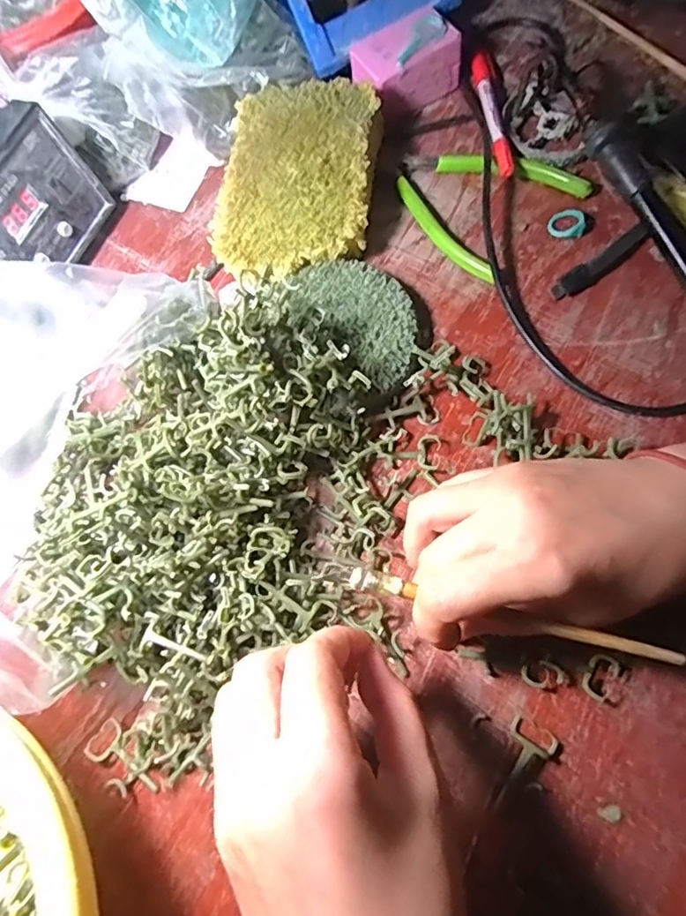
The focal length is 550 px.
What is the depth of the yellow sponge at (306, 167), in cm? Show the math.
Edge pixels: (282, 85), (282, 278)
Real size ≈ 12.7 cm
Size in pixels = 278 - 85 = 193 px
Depth = focal length × real size / size in pixels = 550 × 12.7 / 193 = 36.2 cm
